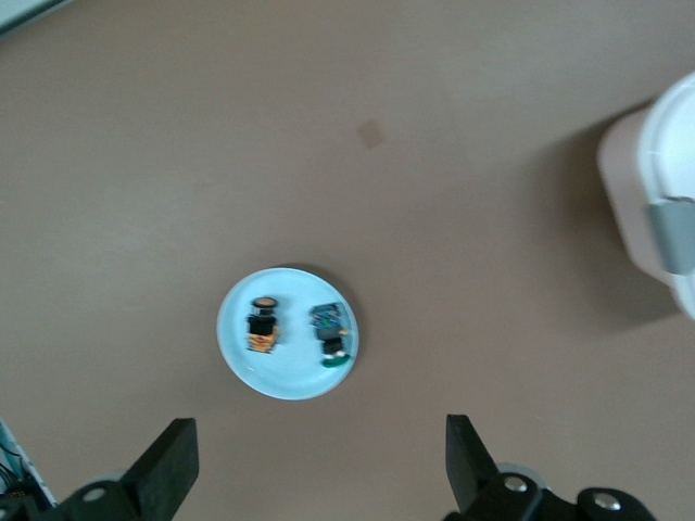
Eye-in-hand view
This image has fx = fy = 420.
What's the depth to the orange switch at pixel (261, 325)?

21 in

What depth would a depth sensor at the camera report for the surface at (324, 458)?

24 in

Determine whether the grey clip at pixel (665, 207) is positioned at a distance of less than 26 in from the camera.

Yes

